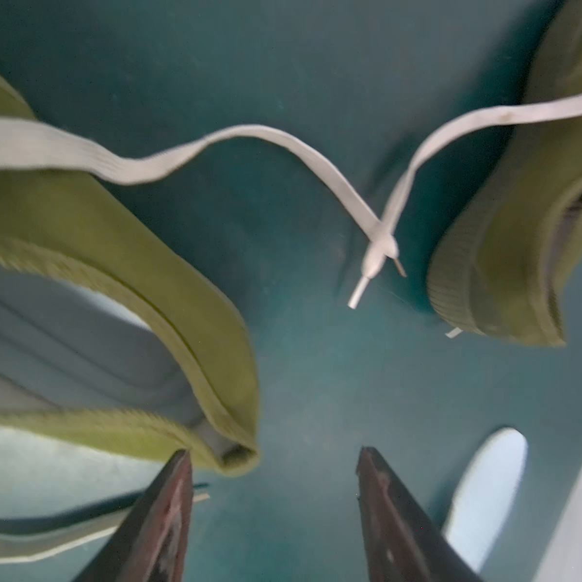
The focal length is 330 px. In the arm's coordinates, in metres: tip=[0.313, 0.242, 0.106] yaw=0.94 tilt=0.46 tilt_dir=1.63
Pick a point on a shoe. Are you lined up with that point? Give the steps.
Shoe: pixel (510, 249)
Spot straight below the gripper: (205, 353)
Offset right in the image ≈ 0.170 m
Offset up in the image ≈ 0.054 m
Image right, in the arm's axes = (cos(yaw), sin(yaw)) = (cos(0.94), sin(0.94)) = (0.590, 0.808)
Image up, in the arm's axes = (-sin(yaw), cos(yaw)) = (-0.808, 0.590)
Move = offset right × image right + offset up × image up = 0.170 × (0.590, 0.808) + 0.054 × (-0.808, 0.590) = (0.057, 0.169) m
Goal = tip + move = (0.313, 0.242) + (0.057, 0.169) = (0.370, 0.411) m
Length of the move = √(0.057² + 0.169²) = 0.178 m
Lined up (within 0.02 m)? 0.178 ≥ 0.02, so no
